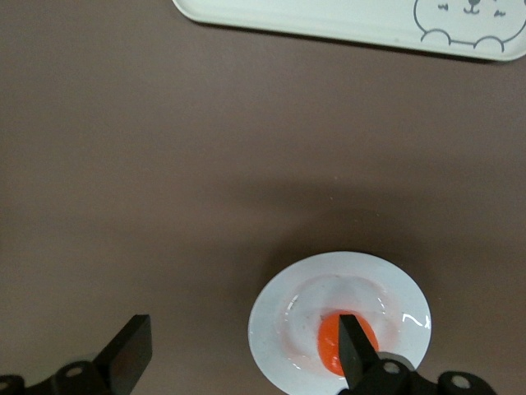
How far to the left or right of where the gripper is pointing is the orange seen at 328,342? Report lengths in millimeters. -> right by 88
Give the horizontal offset in the image from the fingertips to the plate seen at 279,329. Report lengths in millimeters. -> right by 29
How much up or down, in tool terms, separates the jaws' aim from the plate seen at 279,329? Report lengths in millimeters. -> down by 129
What's the distance from my viewpoint to the plate seen at 279,329? Report lengths in millimeters. Leave out the unit. -> 419
